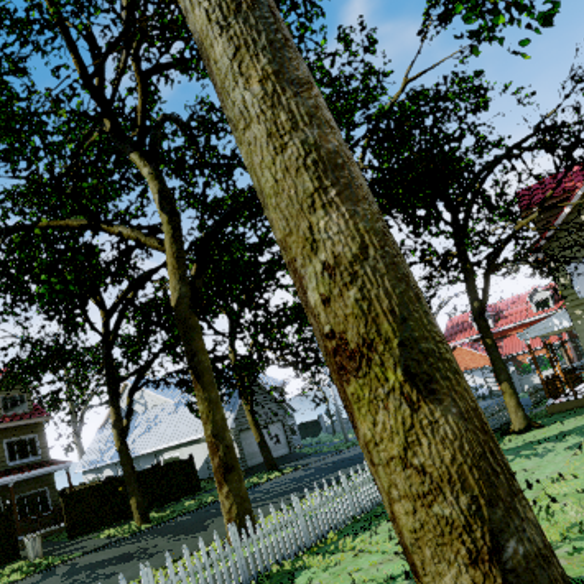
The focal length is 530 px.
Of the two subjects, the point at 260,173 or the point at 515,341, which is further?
the point at 515,341

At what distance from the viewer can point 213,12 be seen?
5.64 m

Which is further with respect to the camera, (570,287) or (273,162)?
(570,287)

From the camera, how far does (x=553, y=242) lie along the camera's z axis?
23.1 m

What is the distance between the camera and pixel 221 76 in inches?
219

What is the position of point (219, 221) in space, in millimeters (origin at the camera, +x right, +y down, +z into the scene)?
(-2232, -2054, 15642)

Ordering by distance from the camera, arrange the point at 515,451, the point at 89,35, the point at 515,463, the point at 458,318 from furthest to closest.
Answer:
the point at 458,318, the point at 89,35, the point at 515,451, the point at 515,463

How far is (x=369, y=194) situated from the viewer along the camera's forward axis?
5355 mm

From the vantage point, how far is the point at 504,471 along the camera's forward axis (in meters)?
4.49

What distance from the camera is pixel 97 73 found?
16.1 m

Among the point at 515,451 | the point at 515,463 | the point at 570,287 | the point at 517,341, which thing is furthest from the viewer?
the point at 517,341

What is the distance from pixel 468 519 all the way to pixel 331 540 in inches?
281

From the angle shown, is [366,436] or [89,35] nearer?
[366,436]

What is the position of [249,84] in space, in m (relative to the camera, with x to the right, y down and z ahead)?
(-0.46, -2.03, 5.38)

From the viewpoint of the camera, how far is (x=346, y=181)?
16.8 ft

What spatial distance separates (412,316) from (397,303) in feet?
0.55

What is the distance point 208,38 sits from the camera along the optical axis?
5.66 m

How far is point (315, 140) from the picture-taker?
17.1 feet

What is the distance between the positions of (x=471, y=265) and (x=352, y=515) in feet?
37.4

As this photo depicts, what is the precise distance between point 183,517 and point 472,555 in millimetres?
19486

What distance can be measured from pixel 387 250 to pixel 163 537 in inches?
628

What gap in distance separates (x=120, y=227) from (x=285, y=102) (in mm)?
11285

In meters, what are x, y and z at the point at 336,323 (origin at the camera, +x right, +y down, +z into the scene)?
(0.37, 0.30, 4.85)
